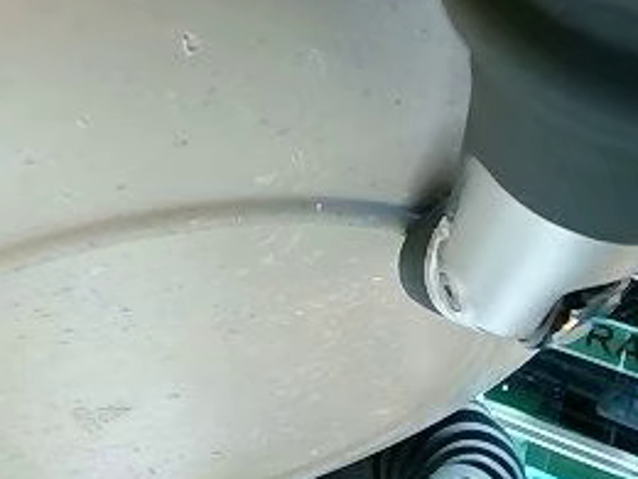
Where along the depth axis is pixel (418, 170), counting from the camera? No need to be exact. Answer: approximately 0.10 m
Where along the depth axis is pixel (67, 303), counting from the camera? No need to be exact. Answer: approximately 0.11 m
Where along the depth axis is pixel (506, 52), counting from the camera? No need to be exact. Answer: approximately 0.07 m
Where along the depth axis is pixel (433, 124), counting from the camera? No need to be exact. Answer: approximately 0.10 m
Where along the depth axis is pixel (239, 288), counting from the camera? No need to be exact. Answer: approximately 0.11 m
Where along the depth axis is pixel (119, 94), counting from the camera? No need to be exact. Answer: approximately 0.08 m
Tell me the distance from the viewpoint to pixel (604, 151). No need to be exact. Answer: approximately 0.08 m
